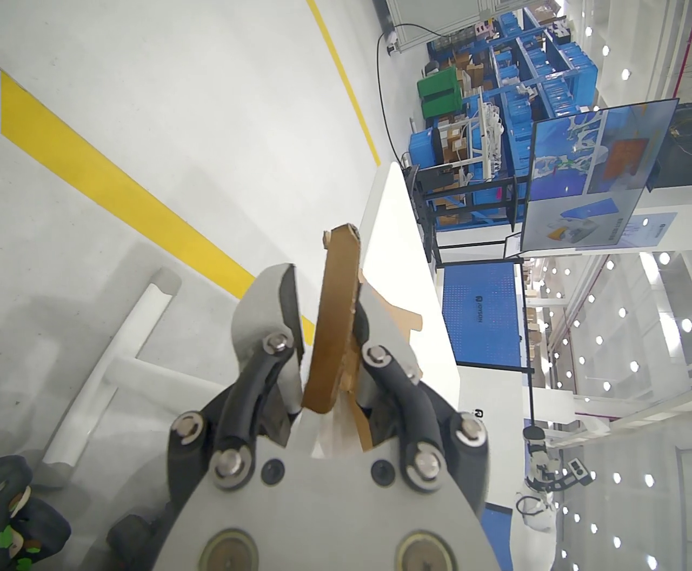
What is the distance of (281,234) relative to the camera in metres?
1.032

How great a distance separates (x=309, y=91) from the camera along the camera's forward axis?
1211mm

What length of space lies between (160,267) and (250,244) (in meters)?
0.314

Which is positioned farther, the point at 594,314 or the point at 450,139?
the point at 594,314

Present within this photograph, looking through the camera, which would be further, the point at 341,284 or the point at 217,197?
the point at 217,197

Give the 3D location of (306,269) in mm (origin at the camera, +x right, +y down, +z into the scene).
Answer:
(-107, -93, 1173)

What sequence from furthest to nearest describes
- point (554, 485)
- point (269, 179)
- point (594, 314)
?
point (594, 314), point (269, 179), point (554, 485)

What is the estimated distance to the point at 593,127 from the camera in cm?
150.6

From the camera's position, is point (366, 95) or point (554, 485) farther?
point (366, 95)

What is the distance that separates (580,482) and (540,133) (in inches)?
79.79

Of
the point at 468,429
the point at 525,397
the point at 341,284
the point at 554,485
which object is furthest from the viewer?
the point at 525,397

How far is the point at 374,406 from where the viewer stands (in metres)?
0.085

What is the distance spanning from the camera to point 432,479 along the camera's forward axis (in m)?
0.055

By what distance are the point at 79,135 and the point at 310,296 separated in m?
0.887

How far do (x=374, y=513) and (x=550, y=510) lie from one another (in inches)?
39.50

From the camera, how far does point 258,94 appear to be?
927mm

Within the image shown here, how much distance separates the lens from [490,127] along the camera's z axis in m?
2.347

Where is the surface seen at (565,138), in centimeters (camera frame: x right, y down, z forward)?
(158.2, -102.4, 162.0)

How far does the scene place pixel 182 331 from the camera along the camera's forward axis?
680mm

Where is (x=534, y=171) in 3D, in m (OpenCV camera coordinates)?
(1.541, -0.893, 1.867)

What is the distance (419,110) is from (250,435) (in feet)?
13.941

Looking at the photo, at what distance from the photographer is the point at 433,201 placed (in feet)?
9.492

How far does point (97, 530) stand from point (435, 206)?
328.9cm
